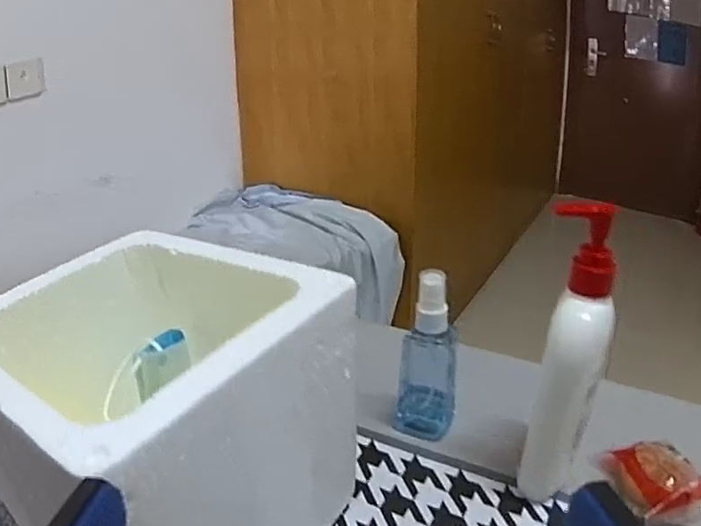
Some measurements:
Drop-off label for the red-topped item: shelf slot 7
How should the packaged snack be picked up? Grip it gently so that the food inside isn't crushed.
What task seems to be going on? Items from the table seem to be getting packed into the white foam box.
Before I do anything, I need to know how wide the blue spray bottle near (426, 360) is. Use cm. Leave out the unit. 4.0
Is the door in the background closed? Yes, the door in the background looks closed.
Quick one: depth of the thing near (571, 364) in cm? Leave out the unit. 29.3
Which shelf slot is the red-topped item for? Shelf slot 7
